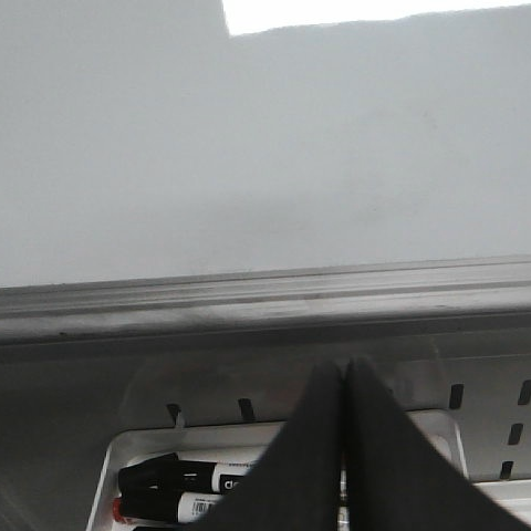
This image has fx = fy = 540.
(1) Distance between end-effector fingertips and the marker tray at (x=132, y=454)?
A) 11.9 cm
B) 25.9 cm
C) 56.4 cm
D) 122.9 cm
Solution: B)
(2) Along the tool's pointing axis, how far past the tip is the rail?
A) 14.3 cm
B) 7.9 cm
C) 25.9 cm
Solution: B)
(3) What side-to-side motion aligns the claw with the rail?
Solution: left 0.1 cm
